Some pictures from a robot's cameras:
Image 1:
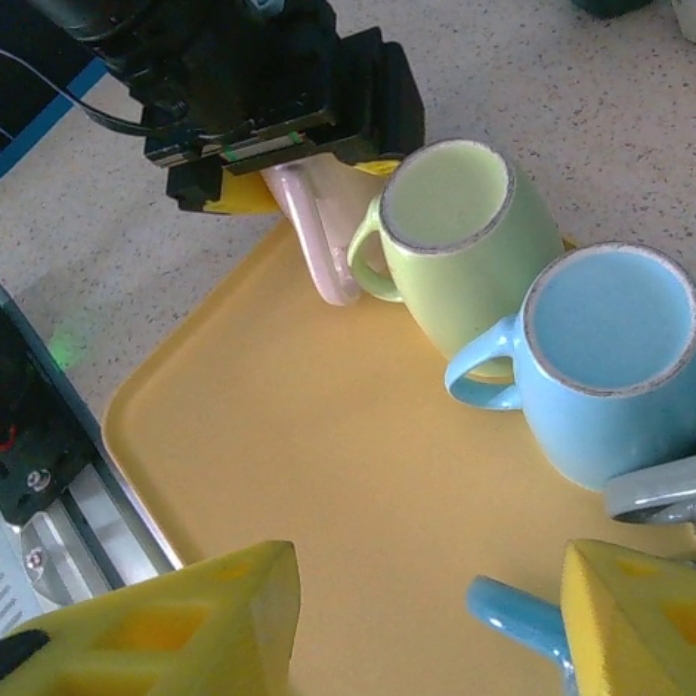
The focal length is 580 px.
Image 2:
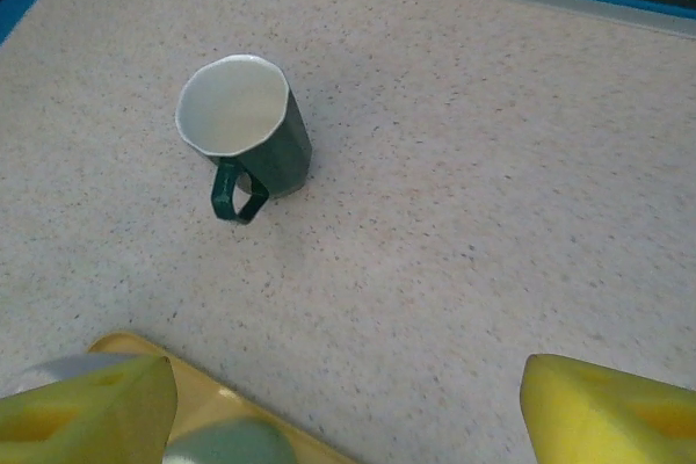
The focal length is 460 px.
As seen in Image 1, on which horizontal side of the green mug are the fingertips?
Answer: left
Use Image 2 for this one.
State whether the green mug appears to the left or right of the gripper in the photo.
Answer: left
